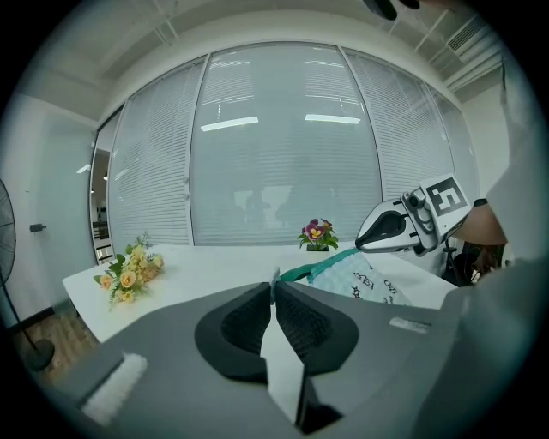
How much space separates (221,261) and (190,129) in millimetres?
794

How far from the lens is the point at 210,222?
665 mm

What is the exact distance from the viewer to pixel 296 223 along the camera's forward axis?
0.636 m

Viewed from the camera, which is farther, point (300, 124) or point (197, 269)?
point (300, 124)

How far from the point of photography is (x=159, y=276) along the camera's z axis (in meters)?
0.308

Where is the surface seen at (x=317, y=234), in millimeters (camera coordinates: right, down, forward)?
(113, 41, 332)

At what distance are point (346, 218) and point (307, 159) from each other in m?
0.359

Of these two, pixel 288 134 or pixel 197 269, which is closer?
pixel 197 269

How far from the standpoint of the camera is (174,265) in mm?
402

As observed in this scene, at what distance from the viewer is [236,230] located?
66.1 cm

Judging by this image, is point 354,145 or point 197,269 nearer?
point 197,269

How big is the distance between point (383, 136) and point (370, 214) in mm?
771

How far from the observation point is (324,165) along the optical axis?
0.600m

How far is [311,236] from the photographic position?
0.333m

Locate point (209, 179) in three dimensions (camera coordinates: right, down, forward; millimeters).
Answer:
(-354, -214, 643)

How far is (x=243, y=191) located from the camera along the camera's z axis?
0.639m

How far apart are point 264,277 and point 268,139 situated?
632 millimetres
